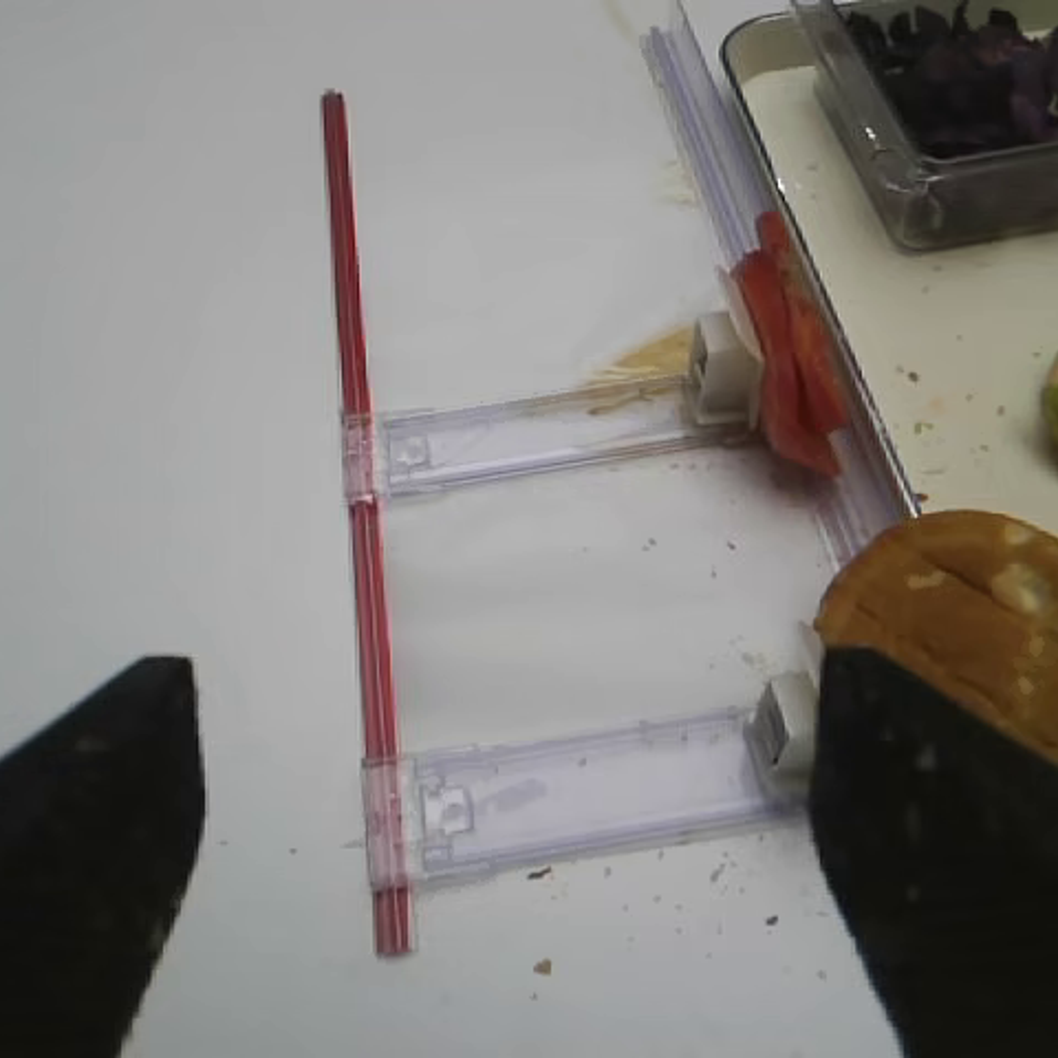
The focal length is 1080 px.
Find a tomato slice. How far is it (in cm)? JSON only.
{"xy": [794, 439], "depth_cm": 36.4}
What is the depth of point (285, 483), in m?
0.407
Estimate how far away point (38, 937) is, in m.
0.083
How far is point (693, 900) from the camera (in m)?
0.314
